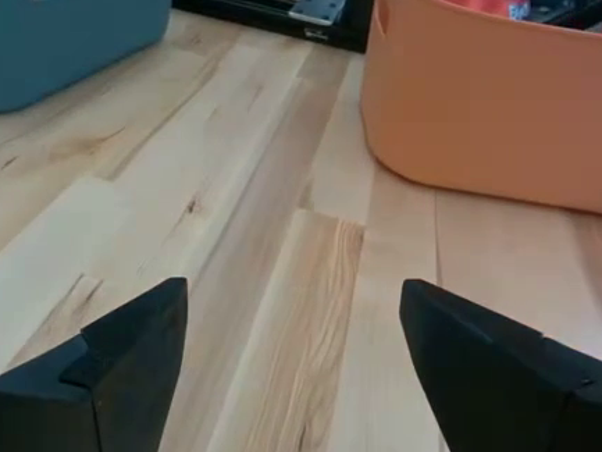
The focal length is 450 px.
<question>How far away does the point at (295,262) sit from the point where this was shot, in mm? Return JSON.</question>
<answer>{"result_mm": 248}</answer>
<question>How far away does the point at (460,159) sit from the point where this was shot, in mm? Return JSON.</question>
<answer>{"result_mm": 304}</answer>
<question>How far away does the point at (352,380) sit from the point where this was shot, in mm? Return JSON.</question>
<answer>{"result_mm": 202}</answer>
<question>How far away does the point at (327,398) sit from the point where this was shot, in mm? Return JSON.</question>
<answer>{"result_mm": 192}</answer>
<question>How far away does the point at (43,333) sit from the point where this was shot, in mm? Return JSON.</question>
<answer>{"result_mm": 184}</answer>
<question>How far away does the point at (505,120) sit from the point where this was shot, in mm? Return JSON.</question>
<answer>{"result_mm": 281}</answer>
